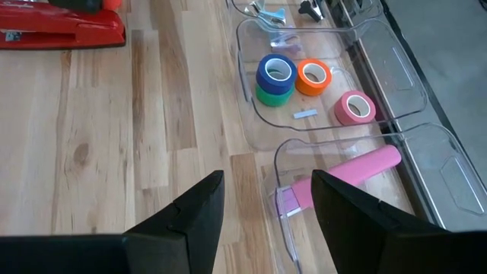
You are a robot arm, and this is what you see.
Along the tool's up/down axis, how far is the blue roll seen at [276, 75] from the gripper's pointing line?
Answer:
Up by 0.3 inches.
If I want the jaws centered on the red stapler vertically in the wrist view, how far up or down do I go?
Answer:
Up by 3.2 inches.
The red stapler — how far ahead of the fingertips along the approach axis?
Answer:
11.4 inches.
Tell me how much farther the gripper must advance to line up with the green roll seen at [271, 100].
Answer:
11.8 inches.
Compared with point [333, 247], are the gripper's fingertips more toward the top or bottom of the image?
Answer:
Top.
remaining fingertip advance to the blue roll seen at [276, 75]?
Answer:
12.2 inches.
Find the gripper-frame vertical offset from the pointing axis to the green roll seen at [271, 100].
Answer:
Down by 1.1 inches.
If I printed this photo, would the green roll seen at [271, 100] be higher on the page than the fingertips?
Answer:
Yes.
